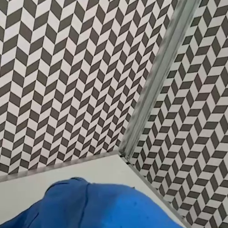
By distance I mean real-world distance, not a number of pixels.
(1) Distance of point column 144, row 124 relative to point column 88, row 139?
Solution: 15.2 centimetres.
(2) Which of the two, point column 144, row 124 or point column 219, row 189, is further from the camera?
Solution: Point column 144, row 124.
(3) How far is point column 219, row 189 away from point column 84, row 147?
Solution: 31.9 centimetres.
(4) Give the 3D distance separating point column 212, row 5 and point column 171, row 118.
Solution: 23.9 centimetres.
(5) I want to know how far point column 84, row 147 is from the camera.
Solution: 79.0 centimetres.
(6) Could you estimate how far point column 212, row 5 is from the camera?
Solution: 68.9 centimetres.
